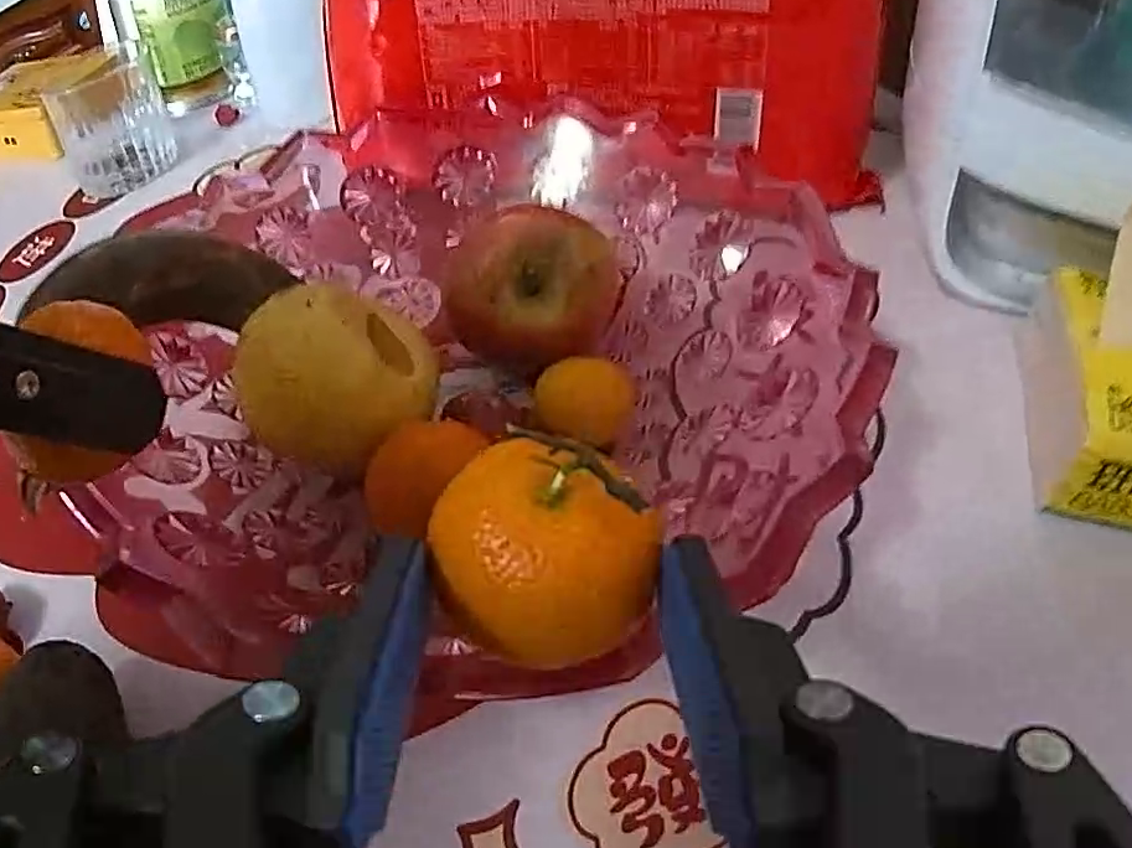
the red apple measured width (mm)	63
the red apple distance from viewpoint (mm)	267
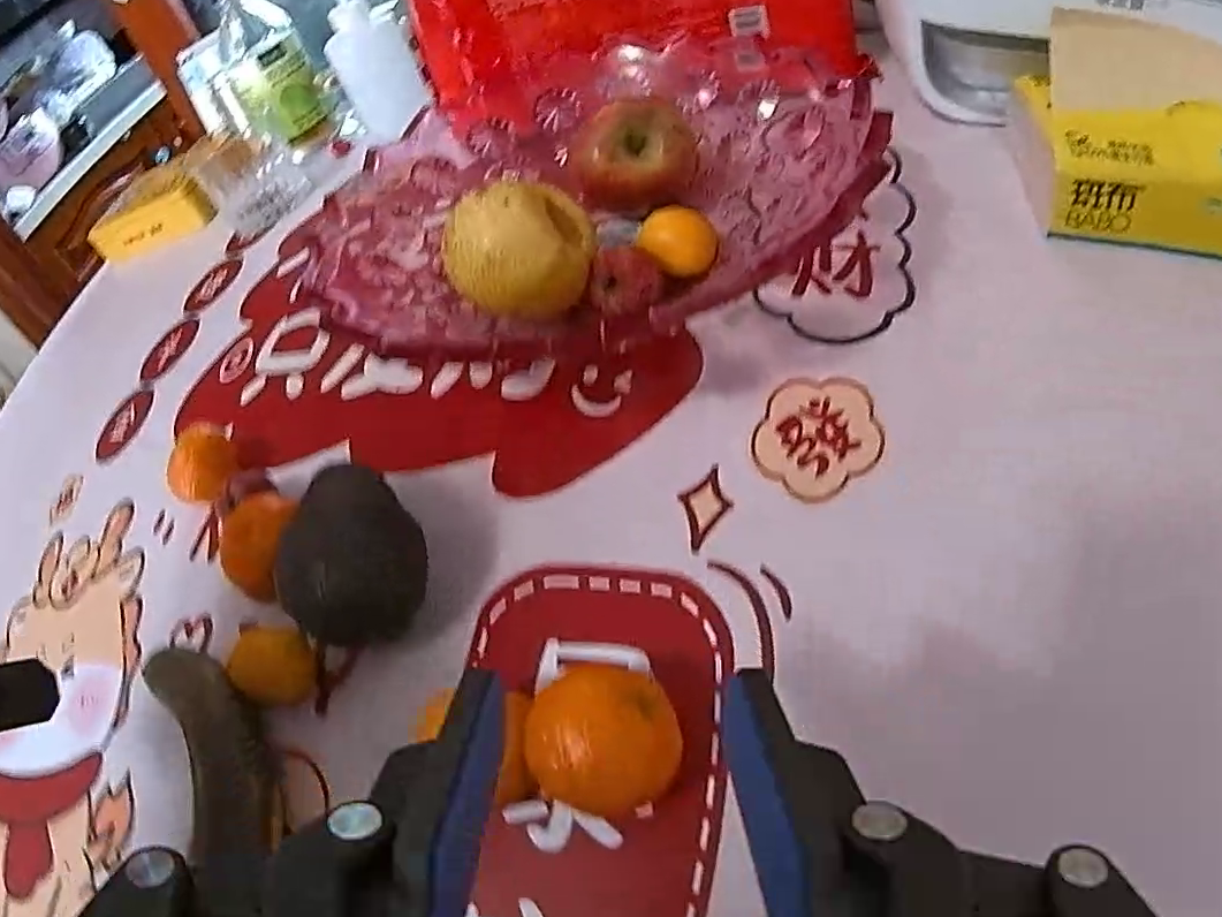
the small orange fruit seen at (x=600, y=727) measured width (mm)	44
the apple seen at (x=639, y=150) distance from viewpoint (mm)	313
